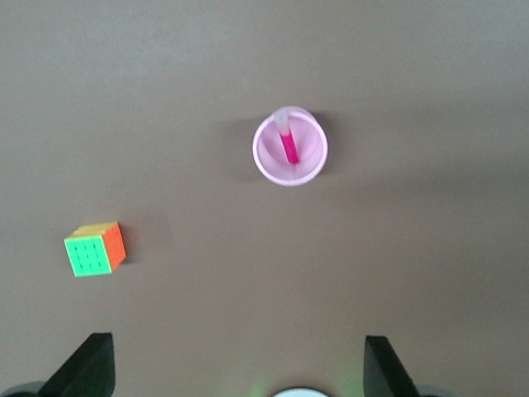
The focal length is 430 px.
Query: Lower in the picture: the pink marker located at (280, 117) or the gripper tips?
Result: the gripper tips
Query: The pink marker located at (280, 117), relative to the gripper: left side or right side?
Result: right
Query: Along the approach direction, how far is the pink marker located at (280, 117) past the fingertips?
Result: 14 in
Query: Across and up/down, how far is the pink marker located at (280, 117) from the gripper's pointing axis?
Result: 1 in right, then 5 in up
